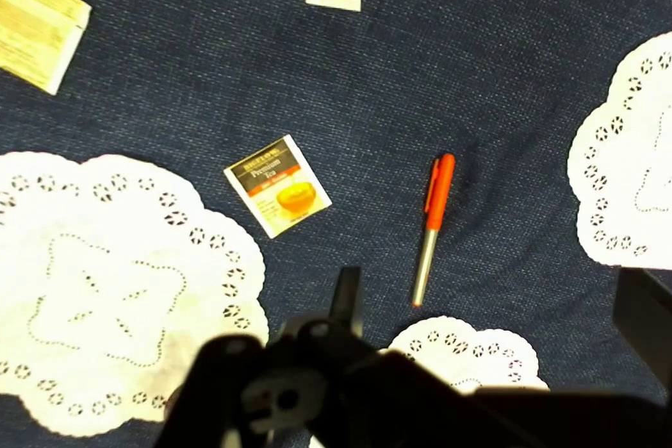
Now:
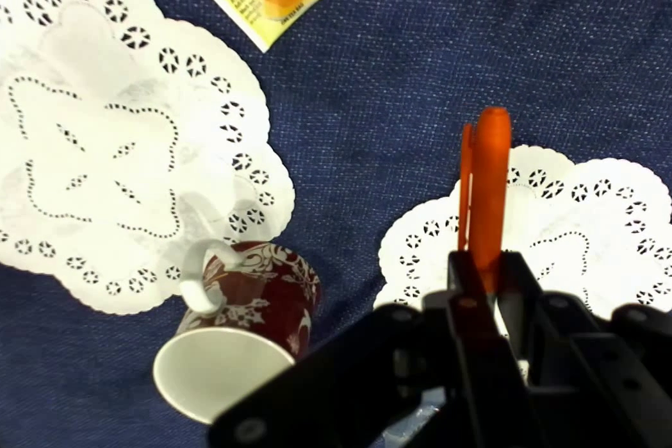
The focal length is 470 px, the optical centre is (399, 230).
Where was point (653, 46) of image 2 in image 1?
[528, 261]
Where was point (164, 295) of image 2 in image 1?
[124, 417]
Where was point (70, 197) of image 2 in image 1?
[68, 327]
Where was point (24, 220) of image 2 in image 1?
[12, 344]
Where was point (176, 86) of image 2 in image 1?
[196, 253]
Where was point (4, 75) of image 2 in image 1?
[52, 231]
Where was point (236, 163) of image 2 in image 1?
[227, 311]
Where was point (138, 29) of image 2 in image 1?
[180, 213]
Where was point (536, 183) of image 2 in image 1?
[449, 342]
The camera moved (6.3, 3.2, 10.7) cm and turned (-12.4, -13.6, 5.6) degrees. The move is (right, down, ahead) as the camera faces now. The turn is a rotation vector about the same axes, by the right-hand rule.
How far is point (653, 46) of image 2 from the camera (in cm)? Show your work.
In image 1: (528, 261)
Lens distortion: small
Without the rotation = (528, 261) rotated by (12.4, 13.6, -5.6) degrees = (659, 136)
Disparity in y = 136 − 46 = 90 px
Pixels from centre = 136 − 230 = -94 px
Depth = (focal length × move down − pixels from centre × move ahead) / disparity = (470 × 3.2 − (-94) × 10.7) / 90 = (1504 − (-1005.8)) / 90 = 2509.8 / 90 = 27.9 cm
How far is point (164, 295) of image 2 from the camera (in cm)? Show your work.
In image 1: (124, 417)
Lens distortion: small
Without the rotation = (124, 417) rotated by (12.4, 13.6, -5.6) degrees = (281, 312)
Disparity in x = 281 − 164 = 117 px
Pixels from centre = 281 − 399 = -118 px
Depth = (focal length × move right − pixels from centre × move ahead) / disparity = (470 × 6.3 − (-118) × 10.7) / 117 = (2961 − (-1262.6)) / 117 = 4223.6 / 117 = 36.1 cm
